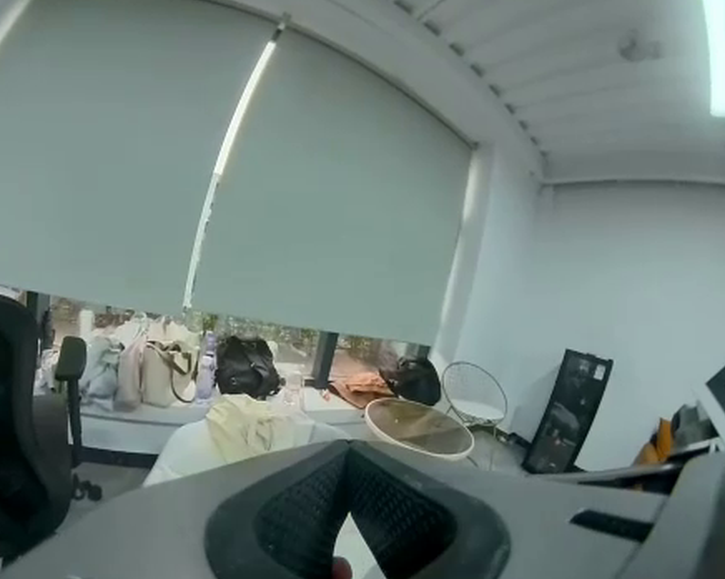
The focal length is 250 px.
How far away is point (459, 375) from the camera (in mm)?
1833

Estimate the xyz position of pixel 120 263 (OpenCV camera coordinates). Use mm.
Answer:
(-1075, -152, 851)

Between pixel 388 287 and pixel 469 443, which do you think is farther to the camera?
pixel 388 287

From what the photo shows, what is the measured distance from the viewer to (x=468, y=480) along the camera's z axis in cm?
6.7

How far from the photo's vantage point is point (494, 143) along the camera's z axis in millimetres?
1925

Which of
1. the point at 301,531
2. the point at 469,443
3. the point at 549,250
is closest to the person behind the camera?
the point at 301,531

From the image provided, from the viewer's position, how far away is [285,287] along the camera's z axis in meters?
1.292

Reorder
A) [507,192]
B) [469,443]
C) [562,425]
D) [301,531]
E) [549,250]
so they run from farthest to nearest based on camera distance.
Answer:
[549,250] > [507,192] > [562,425] > [469,443] > [301,531]

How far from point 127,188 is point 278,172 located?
0.735 meters

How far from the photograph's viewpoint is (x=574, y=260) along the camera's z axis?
2.098 metres

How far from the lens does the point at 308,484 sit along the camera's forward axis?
7.0 cm

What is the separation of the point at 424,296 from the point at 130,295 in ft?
5.895

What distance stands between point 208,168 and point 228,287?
58.6 centimetres

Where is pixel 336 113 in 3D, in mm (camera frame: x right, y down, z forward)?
(-137, -1048, 1361)

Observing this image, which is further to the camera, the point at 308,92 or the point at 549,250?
the point at 549,250

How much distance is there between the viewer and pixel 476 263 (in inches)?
73.70

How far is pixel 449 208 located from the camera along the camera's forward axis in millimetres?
1924

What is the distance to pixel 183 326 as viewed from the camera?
4.326 ft

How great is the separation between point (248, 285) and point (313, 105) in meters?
1.078

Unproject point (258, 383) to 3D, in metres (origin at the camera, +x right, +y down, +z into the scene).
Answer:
(-0.525, 0.469, 1.143)

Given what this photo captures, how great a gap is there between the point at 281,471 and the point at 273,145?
57.30 inches

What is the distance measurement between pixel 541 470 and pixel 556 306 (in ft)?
4.890

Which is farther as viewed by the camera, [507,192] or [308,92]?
[507,192]
